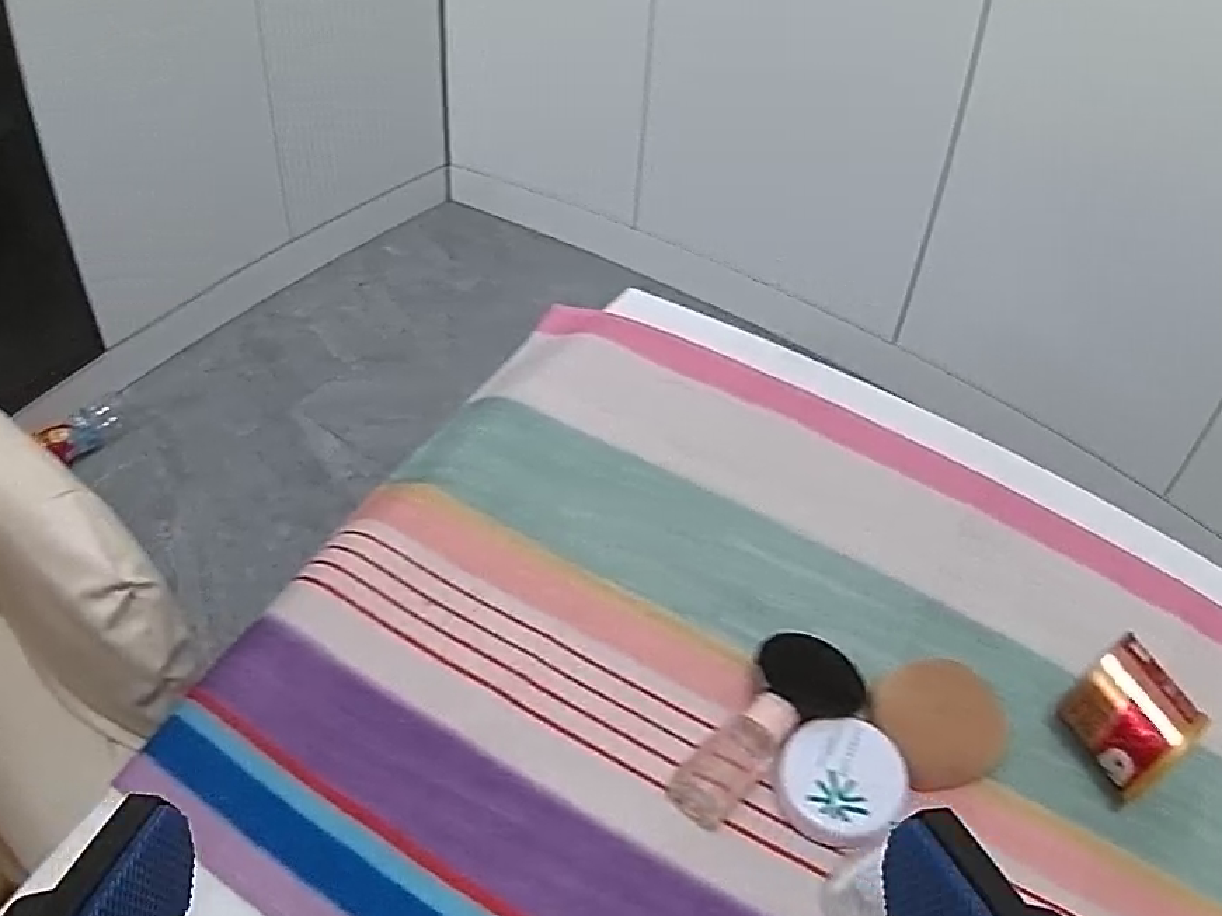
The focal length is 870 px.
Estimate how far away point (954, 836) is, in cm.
9.4
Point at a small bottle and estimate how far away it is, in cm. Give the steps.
Pixel: (735, 753)
Edge pixels: (684, 814), (782, 698)
Apparent size = sqrt((782 - 684)^2 + (814 - 698)^2) = 152 px
Actual size ≈ 6.4 cm
Distance from the camera = focal length * actual size / apparent size = 870 * 6.4 / 152 = 36.6 cm
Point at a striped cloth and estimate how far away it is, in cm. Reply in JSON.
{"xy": [431, 759], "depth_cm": 35.9}
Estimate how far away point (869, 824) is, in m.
0.323
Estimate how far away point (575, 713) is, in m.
0.375
